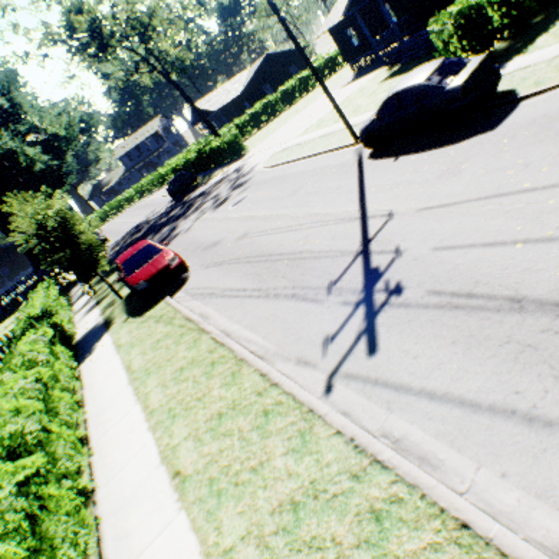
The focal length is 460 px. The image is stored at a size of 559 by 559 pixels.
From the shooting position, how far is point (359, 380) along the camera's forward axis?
6397 mm

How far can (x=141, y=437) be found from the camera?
8.92 m

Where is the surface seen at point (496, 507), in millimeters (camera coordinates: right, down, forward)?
(1835, 1886, 4021)

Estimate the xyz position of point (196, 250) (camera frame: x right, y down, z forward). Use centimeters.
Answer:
(-334, -128, 1917)

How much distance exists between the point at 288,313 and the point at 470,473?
530 cm

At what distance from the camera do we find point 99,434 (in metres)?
10.2

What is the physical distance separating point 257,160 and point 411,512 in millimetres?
27515

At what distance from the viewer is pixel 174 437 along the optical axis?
8148 millimetres

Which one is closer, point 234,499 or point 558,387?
point 558,387

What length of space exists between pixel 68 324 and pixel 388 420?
17826 millimetres

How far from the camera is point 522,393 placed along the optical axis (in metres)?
4.61

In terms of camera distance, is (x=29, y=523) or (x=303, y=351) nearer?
(x=29, y=523)

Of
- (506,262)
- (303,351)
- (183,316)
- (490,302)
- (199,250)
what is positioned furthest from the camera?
(199,250)

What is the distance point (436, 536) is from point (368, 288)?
4513mm

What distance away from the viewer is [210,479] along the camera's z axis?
21.9ft

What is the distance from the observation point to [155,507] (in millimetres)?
6985

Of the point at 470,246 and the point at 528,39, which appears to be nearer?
the point at 470,246

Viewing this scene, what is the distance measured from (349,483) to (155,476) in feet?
12.1

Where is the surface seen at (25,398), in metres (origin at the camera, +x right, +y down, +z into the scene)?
(-4.73, 2.14, 9.54)

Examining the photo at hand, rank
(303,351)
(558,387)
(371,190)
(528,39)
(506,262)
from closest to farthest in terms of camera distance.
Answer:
(558,387)
(506,262)
(303,351)
(371,190)
(528,39)

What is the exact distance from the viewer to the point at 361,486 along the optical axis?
16.2ft

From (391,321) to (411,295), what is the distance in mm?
553

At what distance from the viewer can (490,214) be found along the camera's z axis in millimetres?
7369
